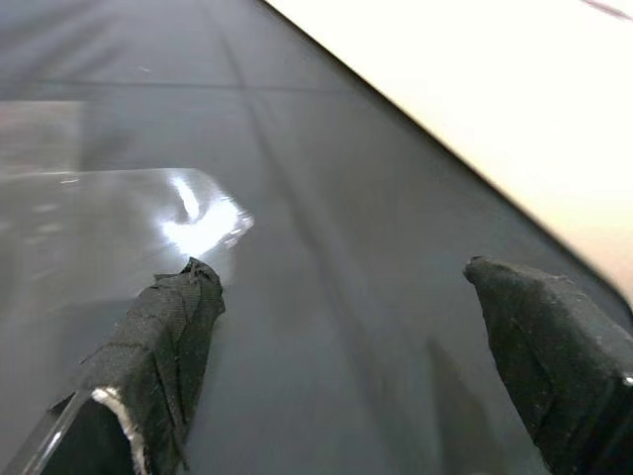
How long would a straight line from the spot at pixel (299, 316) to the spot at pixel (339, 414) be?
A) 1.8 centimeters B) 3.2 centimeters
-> B
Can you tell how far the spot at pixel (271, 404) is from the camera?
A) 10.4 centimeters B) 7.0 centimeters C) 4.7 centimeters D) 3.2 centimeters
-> A
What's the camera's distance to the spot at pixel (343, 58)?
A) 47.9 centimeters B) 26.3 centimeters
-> B
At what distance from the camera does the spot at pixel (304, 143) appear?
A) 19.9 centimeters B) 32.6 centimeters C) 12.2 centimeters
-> A
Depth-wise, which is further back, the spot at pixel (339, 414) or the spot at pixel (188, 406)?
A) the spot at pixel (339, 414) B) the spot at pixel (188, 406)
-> A
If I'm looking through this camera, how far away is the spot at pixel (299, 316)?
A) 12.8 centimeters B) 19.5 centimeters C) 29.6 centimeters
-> A
